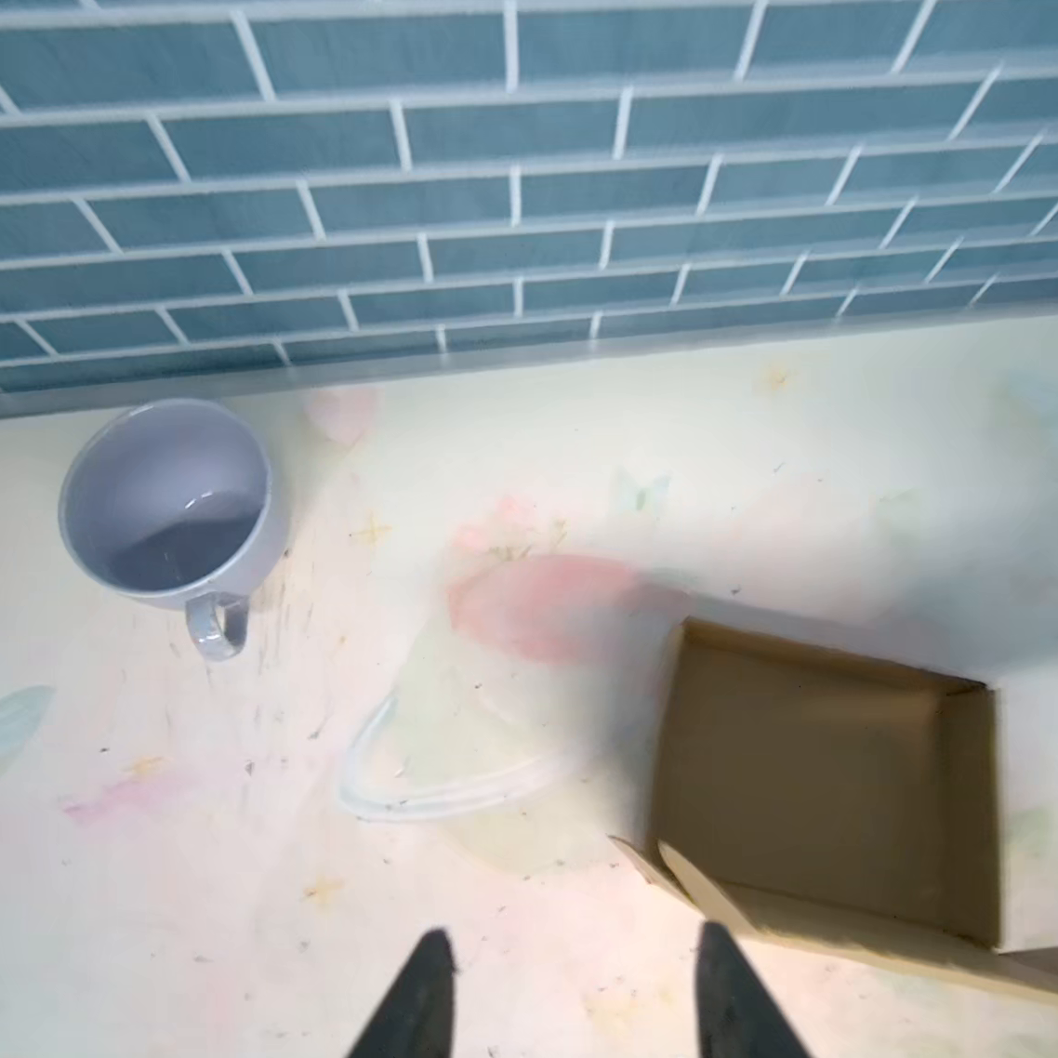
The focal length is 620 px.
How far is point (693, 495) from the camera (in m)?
0.46
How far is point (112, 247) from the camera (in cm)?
39.5
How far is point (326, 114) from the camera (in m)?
0.34
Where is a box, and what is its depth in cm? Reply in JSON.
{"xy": [826, 827], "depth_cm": 39.7}
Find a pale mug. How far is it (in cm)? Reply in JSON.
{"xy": [175, 518], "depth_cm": 43.0}
